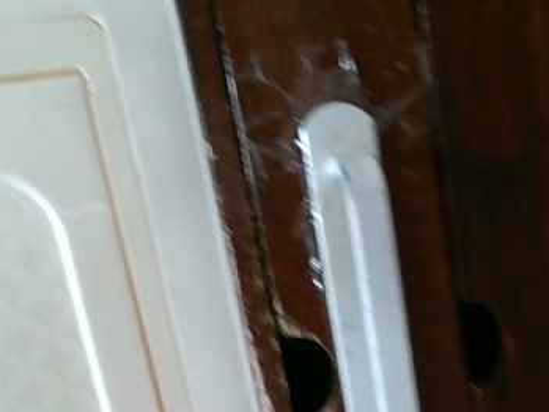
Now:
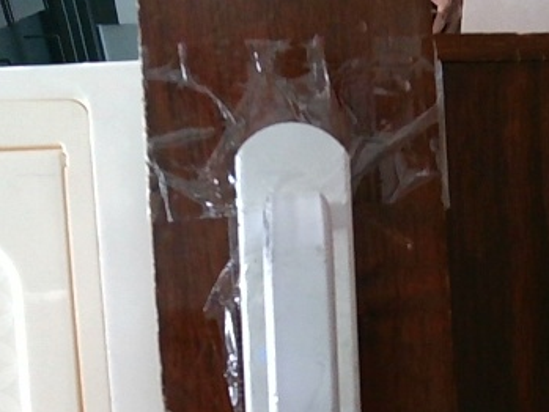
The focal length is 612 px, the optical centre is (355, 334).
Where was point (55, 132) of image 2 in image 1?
[72, 56]
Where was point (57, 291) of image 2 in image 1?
[102, 227]
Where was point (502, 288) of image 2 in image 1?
[536, 182]
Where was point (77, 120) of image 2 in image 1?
[95, 39]
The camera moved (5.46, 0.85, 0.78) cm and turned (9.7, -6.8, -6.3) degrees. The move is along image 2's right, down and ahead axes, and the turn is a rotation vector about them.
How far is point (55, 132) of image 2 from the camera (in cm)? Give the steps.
Same point in image 1: (72, 56)
Lens distortion: small
Without the rotation = (72, 56) rotated by (-9.7, 6.8, 6.3) degrees = (193, 160)
Parallax in x = 193 - 55 = 138 px
Pixels from centre = 193 - 355 = -162 px
Depth = (focal length * move right - pixels from centre * move ahead) / parallax = (612 * 5.46 - (-162) * 0.78) / 138 = (3341.52 - (-126.36)) / 138 = 3467.88 / 138 = 25.1 cm
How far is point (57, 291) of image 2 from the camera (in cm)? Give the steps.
Same point in image 1: (102, 227)
Lens distortion: small
Without the rotation = (102, 227) rotated by (-9.7, 6.8, 6.3) degrees = (194, 312)
Parallax in x = 194 - 57 = 137 px
Pixels from centre = 194 - 355 = -161 px
Depth = (focal length * move right - pixels from centre * move ahead) / parallax = (612 * 5.46 - (-161) * 0.78) / 137 = (3341.52 - (-125.58)) / 137 = 3467.1 / 137 = 25.3 cm
